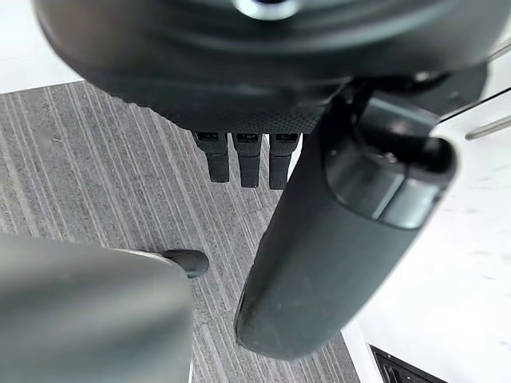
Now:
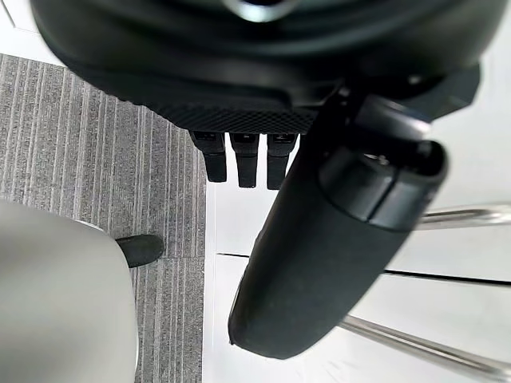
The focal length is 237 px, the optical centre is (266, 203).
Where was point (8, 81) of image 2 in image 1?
[86, 104]
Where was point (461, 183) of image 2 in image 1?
out of view
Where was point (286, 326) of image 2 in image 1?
on the gripper
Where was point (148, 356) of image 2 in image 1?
hidden
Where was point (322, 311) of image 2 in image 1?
on the gripper
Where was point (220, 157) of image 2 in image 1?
on the gripper
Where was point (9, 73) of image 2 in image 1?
[82, 97]
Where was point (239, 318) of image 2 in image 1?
on the gripper
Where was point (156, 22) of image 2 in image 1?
on the gripper
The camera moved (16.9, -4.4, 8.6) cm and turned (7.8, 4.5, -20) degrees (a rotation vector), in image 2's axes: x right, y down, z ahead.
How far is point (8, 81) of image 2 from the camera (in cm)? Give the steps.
In image 1: (86, 104)
Lens distortion: too large to triangulate
Estimated depth ≈ 48.9 cm
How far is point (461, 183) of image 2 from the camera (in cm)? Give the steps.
In image 1: out of view, so can't triangulate
Estimated depth ≈ 14.1 cm
